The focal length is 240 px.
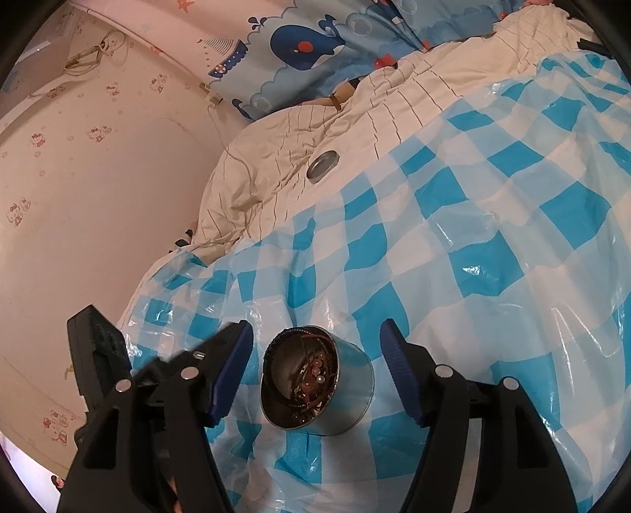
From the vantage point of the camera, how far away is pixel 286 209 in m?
0.61

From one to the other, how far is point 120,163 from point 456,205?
3.885ft

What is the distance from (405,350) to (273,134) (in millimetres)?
963

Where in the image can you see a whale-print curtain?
(308, 43)

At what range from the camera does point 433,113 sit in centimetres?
37.9

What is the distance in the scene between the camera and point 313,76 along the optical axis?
732mm

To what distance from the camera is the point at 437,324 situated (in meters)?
0.15

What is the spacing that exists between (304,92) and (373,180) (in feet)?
2.33

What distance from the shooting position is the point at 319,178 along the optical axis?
0.56m

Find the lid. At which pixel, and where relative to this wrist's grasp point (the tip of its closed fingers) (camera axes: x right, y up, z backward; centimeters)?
(322,165), offset (1.5, 29.4, -46.3)

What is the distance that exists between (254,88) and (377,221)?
2.867 feet

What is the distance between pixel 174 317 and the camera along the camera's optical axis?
0.44 metres

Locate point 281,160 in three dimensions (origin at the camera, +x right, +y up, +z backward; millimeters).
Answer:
(-118, 354, -767)

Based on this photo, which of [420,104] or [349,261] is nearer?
[349,261]

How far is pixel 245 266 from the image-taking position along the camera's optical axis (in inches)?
14.40

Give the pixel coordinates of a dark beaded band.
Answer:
[272,349]

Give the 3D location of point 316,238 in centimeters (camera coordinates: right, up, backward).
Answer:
(0.0, 4.1, -37.4)

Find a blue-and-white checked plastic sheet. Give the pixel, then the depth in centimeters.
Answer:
(473, 245), 17.5 centimeters

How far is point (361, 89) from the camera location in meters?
0.65

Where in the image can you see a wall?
[98,205]

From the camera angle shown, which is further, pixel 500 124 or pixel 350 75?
pixel 350 75

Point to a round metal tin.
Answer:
(327, 394)

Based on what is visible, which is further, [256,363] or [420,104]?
[420,104]
